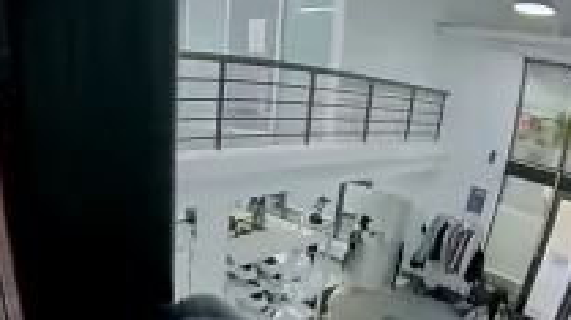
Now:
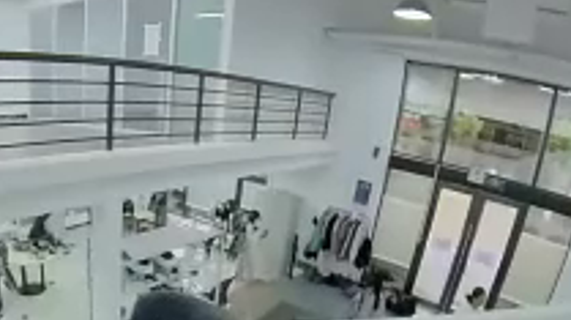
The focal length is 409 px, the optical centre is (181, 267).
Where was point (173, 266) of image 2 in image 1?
[276, 272]
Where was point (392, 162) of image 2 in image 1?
[508, 169]
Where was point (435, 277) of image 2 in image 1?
[550, 296]
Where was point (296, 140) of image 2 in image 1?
[407, 142]
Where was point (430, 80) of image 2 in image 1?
[546, 80]
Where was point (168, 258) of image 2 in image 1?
[270, 263]
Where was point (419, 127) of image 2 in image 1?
[533, 129]
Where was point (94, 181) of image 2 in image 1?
[198, 182]
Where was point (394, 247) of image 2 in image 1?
[507, 261]
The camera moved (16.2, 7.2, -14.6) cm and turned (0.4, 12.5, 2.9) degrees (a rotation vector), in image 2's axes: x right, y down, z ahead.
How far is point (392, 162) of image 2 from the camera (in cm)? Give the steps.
Match in image 1: (508, 169)
Lens distortion: too large to triangulate
Depth by eye ≈ 677.7 cm
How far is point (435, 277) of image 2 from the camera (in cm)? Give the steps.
Match in image 1: (550, 296)
Lens distortion: too large to triangulate
Depth by eye ≈ 674.1 cm
